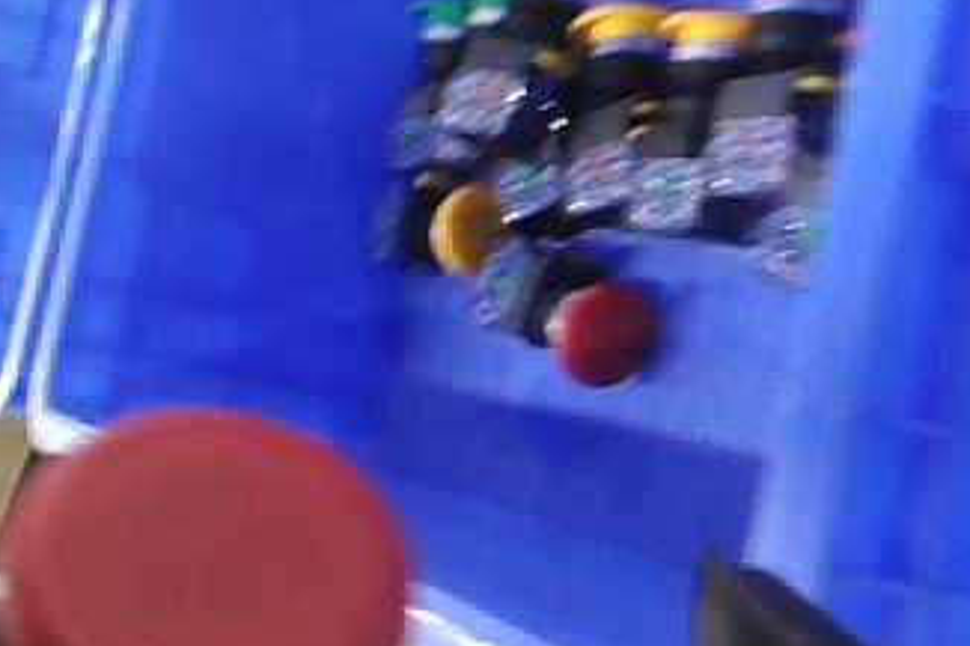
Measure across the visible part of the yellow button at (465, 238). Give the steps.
Physical size ≈ 3.5 cm
Endpoints: (465, 186), (465, 272)
Size in pixels = 272 − 186 = 86 px
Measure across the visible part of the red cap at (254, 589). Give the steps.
Physical size ≈ 3.5 cm
Endpoints: (7, 589), (406, 589)
Size in pixels = 406 − 7 = 399 px
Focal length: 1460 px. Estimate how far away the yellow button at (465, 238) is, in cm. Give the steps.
Depth = focal length × physical size ÷ size in pixels = 1460 × 3.5 ÷ 86 = 59.4 cm
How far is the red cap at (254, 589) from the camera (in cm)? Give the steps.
Depth = focal length × physical size ÷ size in pixels = 1460 × 3.5 ÷ 399 = 12.8 cm
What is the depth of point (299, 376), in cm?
64.9
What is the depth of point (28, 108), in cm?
105.6
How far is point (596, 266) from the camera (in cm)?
54.6
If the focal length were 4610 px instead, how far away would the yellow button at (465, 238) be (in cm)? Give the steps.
Depth = focal length × physical size ÷ size in pixels = 4610 × 3.5 ÷ 86 = 187.6 cm
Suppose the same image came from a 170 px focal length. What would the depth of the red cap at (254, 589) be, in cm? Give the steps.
Depth = focal length × physical size ÷ size in pixels = 170 × 3.5 ÷ 399 = 1.5 cm
